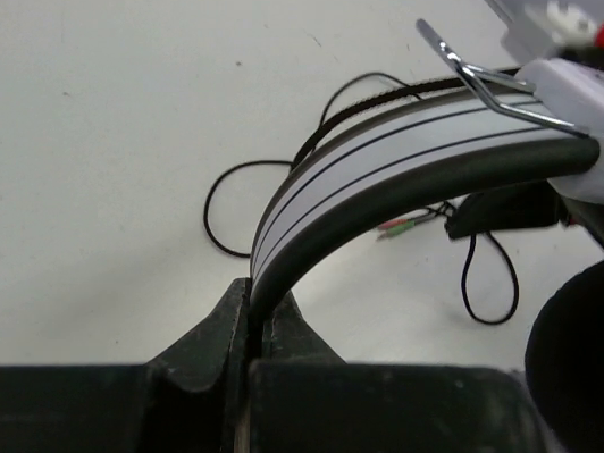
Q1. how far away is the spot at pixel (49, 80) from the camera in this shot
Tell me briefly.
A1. The spot at pixel (49, 80) sits 50 centimetres from the camera.

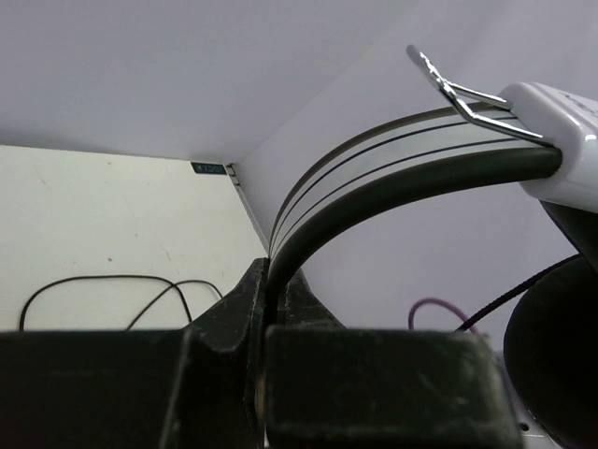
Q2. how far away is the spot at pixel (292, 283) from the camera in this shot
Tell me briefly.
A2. The spot at pixel (292, 283) sits 11 centimetres from the camera.

